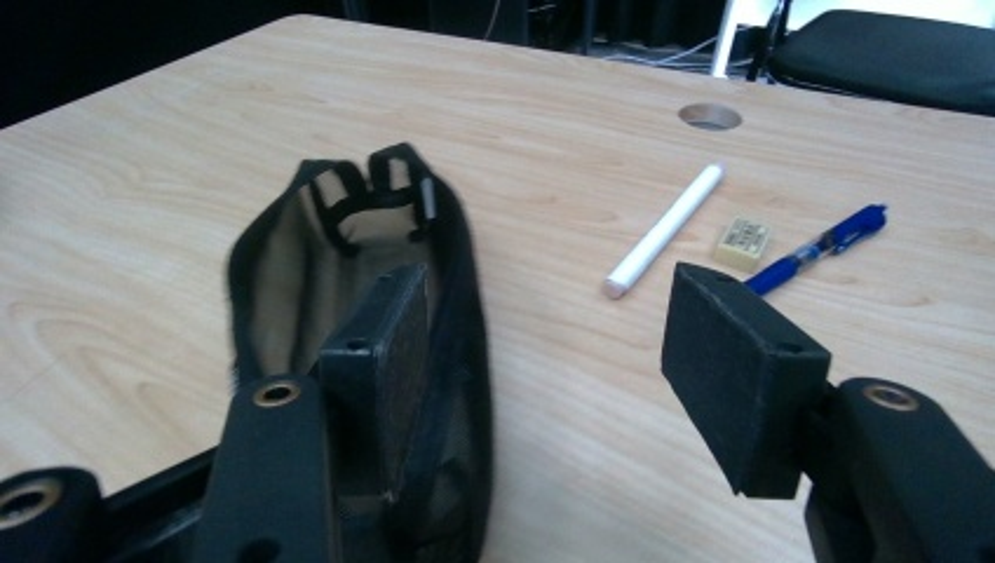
direct distance the white stick near (662, 228)–the black pencil case near (355, 247): 18.1 centimetres
point-to-point distance the small eraser near (742, 235)–the blue pen near (824, 247): 4.5 centimetres
the small eraser near (742, 235) grasp width: 2.0 centimetres
